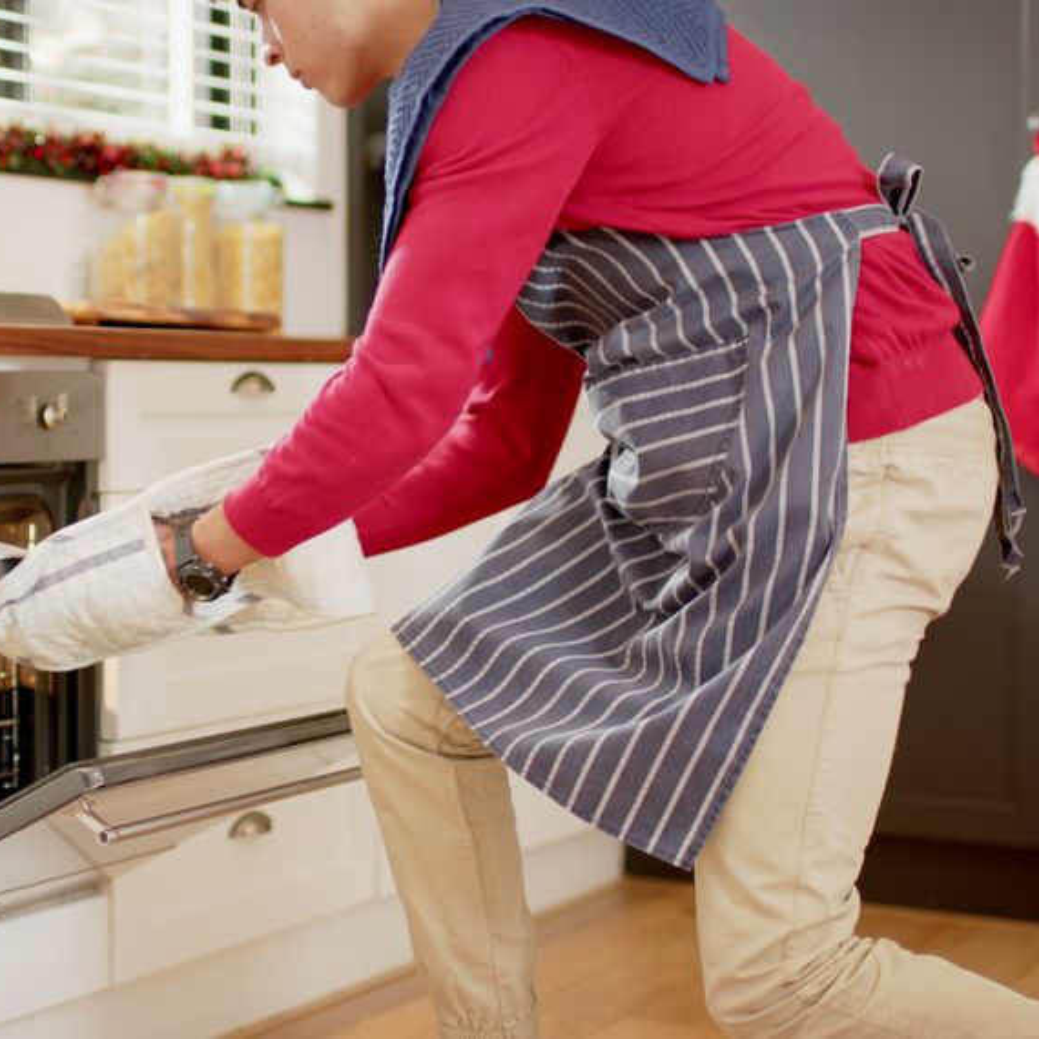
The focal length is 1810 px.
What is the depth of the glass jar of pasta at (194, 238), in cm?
281.4
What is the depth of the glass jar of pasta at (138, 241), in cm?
274.2
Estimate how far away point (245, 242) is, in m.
2.87
